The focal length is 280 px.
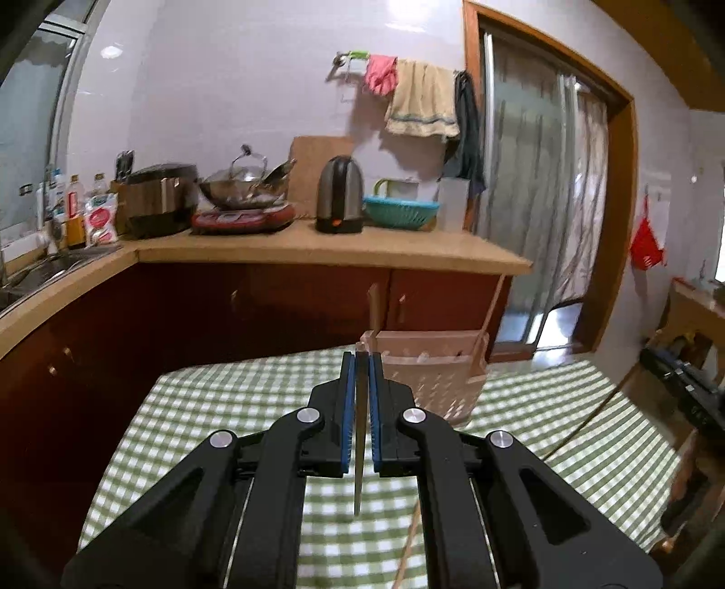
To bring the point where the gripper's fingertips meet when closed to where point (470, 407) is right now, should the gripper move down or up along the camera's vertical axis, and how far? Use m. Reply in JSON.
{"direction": "down", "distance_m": 0.142}

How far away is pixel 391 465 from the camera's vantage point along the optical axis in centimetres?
6.1

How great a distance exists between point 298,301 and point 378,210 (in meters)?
0.442

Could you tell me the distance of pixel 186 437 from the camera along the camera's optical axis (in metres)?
0.318

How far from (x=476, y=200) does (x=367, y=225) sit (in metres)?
0.661

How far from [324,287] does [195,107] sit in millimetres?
1105

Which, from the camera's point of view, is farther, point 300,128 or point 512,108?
point 512,108

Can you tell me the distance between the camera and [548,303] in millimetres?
1566

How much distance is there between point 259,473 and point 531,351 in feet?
6.739

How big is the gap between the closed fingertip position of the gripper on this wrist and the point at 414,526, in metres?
0.264

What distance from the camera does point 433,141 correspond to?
1074mm

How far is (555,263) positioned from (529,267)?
3.661 ft

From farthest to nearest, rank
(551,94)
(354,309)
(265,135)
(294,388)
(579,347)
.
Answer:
(579,347) → (551,94) → (265,135) → (354,309) → (294,388)

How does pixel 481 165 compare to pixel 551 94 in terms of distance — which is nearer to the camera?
pixel 481 165

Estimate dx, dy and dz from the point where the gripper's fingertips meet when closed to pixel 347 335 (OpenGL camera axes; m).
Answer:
(-0.038, -0.080, -0.619)

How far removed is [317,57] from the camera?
0.891m

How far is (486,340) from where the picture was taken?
387 millimetres

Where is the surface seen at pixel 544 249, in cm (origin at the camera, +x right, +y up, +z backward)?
(119.5, 28.1, -152.9)

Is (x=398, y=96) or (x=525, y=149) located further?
(x=525, y=149)

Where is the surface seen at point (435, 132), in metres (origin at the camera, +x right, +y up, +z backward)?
(0.294, 0.645, -0.961)

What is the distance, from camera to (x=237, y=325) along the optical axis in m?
0.713

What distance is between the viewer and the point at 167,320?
2.266 ft

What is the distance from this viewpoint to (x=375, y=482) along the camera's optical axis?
0.301 meters

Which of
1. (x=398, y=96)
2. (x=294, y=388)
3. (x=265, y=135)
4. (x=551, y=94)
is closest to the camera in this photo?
(x=294, y=388)

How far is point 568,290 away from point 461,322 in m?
1.714

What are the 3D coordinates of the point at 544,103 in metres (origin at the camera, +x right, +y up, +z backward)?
(1.193, 1.232, -1.208)

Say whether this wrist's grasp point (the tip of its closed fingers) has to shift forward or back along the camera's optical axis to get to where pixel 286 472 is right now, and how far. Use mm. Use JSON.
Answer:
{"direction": "back", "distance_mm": 78}
